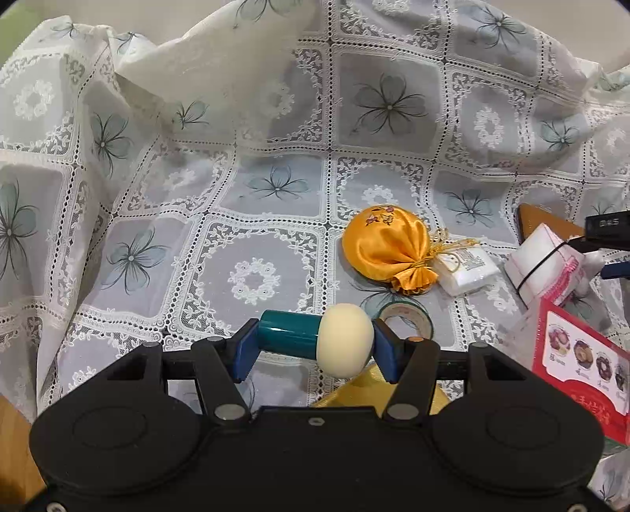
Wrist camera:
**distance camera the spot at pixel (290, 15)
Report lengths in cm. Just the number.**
20.3

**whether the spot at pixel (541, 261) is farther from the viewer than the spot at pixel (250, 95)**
no

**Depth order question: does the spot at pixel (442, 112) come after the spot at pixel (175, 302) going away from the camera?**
yes

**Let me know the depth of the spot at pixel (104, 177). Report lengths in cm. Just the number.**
24.8

